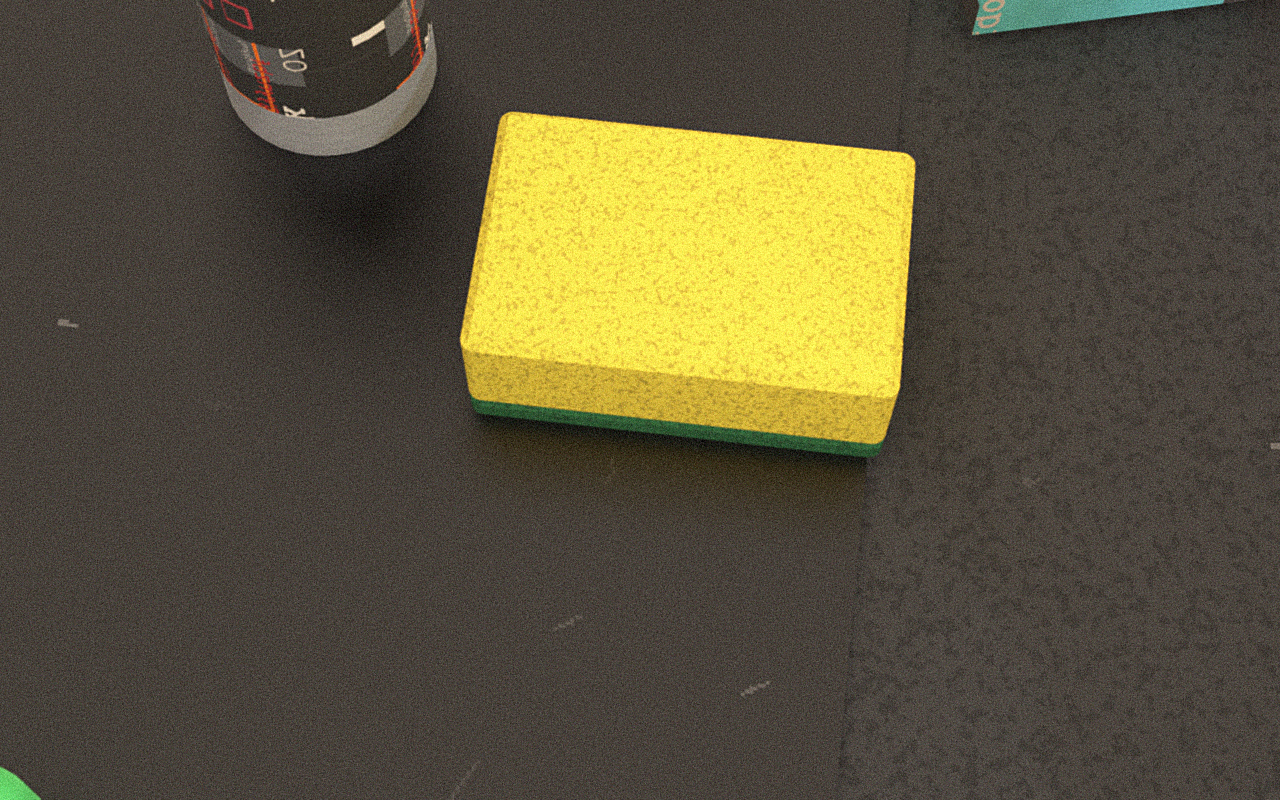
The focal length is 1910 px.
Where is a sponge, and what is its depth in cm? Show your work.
Position in the image: (690, 284)
Edges: (474, 261), (904, 307)
Apparent size = √((904 - 474)² + (307 - 261)²) = 432 px
Real size ≈ 8.6 cm
Distance from the camera = focal length · real size / apparent size = 1910 · 8.6 / 432 = 38.0 cm
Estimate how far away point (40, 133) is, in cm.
43.3
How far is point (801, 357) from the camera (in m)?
0.374
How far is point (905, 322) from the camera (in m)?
0.415
